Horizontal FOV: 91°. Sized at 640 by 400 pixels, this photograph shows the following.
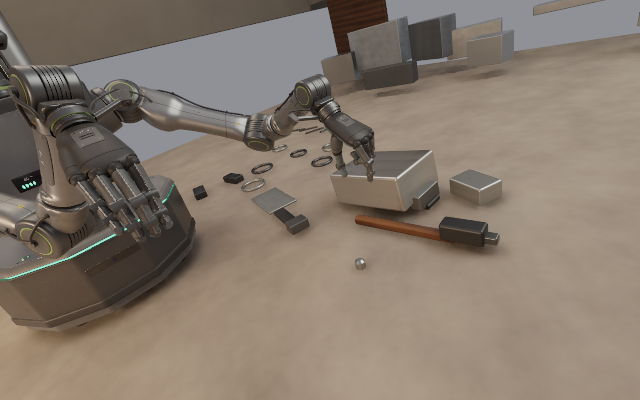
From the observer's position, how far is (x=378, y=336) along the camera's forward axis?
0.657 m

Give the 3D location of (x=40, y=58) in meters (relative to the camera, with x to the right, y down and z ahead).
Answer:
(-2.026, -1.026, 2.302)

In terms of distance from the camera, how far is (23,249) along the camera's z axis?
0.896 metres

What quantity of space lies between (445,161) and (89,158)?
1.184 meters

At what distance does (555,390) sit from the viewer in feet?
1.617

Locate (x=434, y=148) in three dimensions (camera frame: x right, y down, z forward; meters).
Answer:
(0.514, -0.231, 1.425)

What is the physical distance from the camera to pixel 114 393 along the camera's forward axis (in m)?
0.704

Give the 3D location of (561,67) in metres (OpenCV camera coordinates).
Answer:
(1.541, -0.845, 2.026)

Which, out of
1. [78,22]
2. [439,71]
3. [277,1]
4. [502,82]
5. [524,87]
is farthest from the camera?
[277,1]

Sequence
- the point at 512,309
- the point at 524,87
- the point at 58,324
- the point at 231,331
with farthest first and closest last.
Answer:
the point at 524,87 → the point at 58,324 → the point at 231,331 → the point at 512,309

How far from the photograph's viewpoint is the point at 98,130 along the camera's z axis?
0.483 metres

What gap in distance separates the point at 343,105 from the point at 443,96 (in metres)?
0.862

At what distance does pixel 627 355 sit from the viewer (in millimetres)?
509

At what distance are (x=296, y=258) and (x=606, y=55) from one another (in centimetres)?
240.3

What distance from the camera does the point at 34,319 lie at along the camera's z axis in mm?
876

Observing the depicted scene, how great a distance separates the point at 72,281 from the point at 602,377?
1145 millimetres

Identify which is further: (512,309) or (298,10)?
(298,10)

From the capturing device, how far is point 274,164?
1.811 metres

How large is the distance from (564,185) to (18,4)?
10.909 feet

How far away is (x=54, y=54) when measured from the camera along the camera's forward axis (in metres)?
2.349

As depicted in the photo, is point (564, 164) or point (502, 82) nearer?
point (564, 164)

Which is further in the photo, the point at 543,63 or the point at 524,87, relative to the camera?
the point at 543,63

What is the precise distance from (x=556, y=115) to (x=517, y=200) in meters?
0.748
